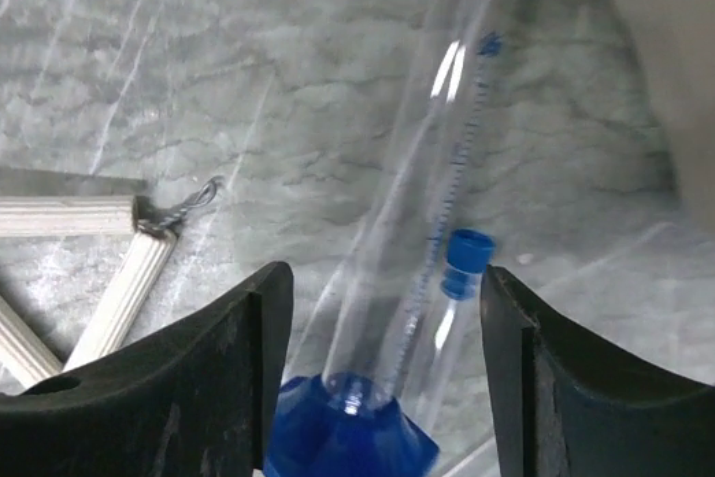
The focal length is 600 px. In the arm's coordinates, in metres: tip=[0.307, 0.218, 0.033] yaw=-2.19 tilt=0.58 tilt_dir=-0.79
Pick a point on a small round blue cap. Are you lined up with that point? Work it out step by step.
Small round blue cap: pixel (469, 244)
Where the gripper would land: (379, 241)
Error right in the picture ≈ 0.026 m
Error up in the picture ≈ 0.000 m
Picture right, in the arm's axes = (cos(yaw), sin(yaw)) = (cos(-2.19), sin(-2.19)) = (-0.580, -0.814)
Picture up, in the arm's axes = (-sin(yaw), cos(yaw)) = (0.814, -0.580)
Move = error right × picture right + error up × picture up = 0.026 × (-0.580, -0.814) + 0.000 × (0.814, -0.580) = (-0.015, -0.021) m
New position = tip + move = (0.307, 0.218) + (-0.015, -0.021) = (0.292, 0.197) m
Length of the move = √((-0.015)² + (-0.021)²) = 0.026 m
Lined up (within 0.02 m)? 0.026 ≥ 0.02, so no
